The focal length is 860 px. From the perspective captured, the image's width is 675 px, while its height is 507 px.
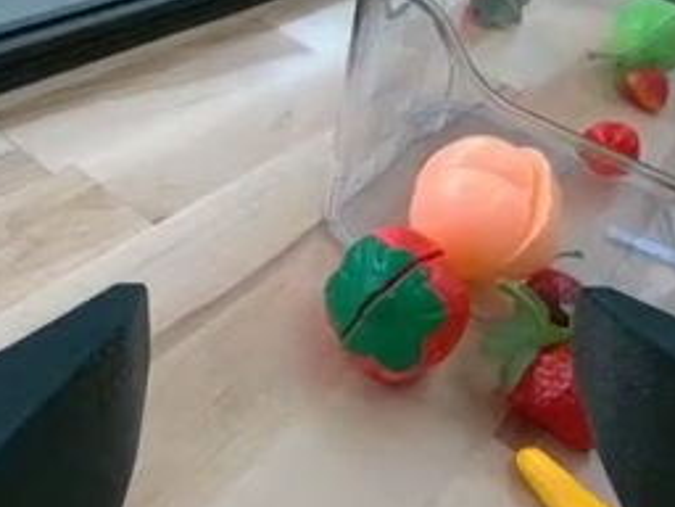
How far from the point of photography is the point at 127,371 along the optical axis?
9.5 cm

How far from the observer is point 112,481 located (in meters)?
0.09

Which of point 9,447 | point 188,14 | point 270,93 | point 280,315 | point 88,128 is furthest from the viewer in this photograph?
point 188,14

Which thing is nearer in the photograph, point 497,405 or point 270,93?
point 497,405

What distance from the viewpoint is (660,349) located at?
0.293 ft

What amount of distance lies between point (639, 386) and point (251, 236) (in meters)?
0.26

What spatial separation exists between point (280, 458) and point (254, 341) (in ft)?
0.16

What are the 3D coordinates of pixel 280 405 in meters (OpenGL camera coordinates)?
(-0.019, -0.049, -0.285)

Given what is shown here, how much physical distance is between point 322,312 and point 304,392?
0.132 feet

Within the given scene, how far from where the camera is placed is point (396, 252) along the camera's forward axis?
0.892ft

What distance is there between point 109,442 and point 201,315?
0.719ft

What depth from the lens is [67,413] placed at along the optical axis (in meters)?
0.08

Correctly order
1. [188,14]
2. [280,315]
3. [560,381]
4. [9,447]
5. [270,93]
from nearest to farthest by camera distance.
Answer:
1. [9,447]
2. [560,381]
3. [280,315]
4. [270,93]
5. [188,14]

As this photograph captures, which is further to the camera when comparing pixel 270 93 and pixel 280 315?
pixel 270 93

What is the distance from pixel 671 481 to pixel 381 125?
226 millimetres

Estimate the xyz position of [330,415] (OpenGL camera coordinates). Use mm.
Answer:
(-3, -52, -286)

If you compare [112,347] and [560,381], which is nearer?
[112,347]

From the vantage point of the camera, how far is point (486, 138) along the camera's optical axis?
0.27 metres

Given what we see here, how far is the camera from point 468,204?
11.03 inches

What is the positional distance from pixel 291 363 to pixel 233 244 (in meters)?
0.06

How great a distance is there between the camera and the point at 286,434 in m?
0.28

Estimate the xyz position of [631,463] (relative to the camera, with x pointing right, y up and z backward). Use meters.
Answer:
(0.031, -0.022, -0.096)

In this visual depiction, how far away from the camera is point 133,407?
0.319 ft
